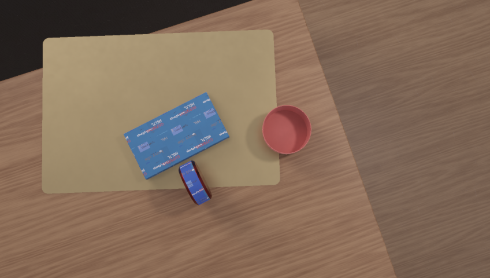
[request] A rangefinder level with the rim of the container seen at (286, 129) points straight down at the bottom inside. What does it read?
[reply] 3.9 centimeters.
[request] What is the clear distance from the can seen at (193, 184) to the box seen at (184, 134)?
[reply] 1.5 centimeters.
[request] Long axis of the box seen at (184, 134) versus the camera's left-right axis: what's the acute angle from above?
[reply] 27 deg.
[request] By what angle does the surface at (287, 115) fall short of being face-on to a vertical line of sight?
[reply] 0 deg.
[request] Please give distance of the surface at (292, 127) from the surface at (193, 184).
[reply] 24.2 centimeters.
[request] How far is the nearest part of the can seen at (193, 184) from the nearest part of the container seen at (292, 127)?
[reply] 14.3 centimeters.
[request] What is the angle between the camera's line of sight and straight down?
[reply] 6 deg.
